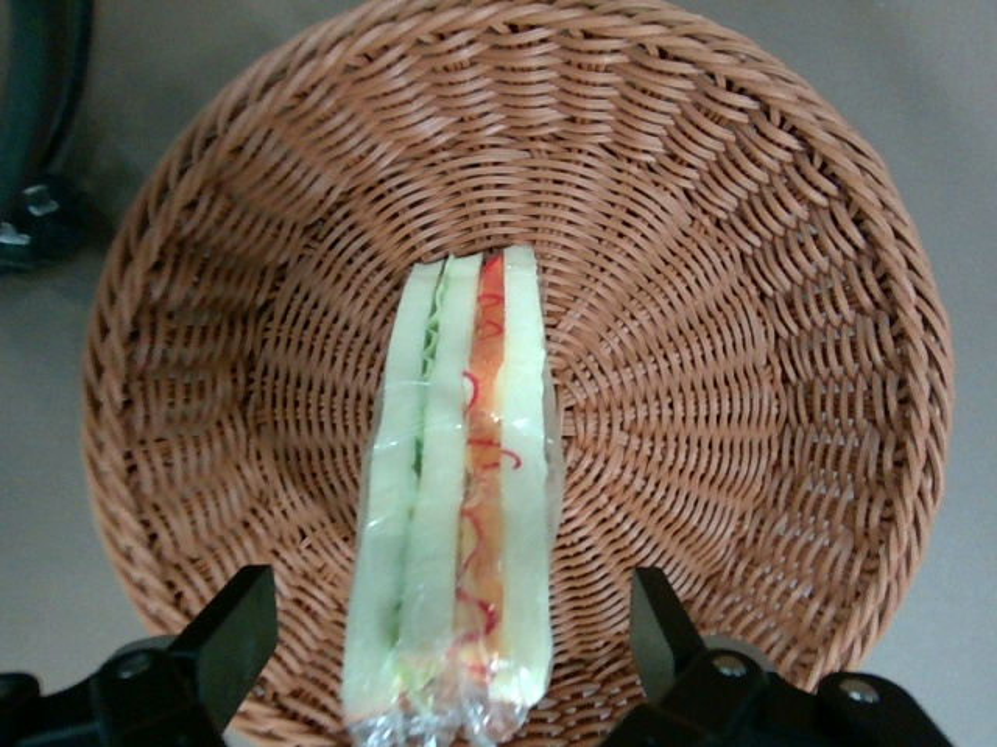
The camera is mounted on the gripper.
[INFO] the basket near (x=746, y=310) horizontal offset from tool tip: Right 4.3 in.
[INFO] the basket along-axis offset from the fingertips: 3.5 in.
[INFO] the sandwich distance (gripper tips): 0.7 in.
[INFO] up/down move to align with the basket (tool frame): Up 2.6 in.
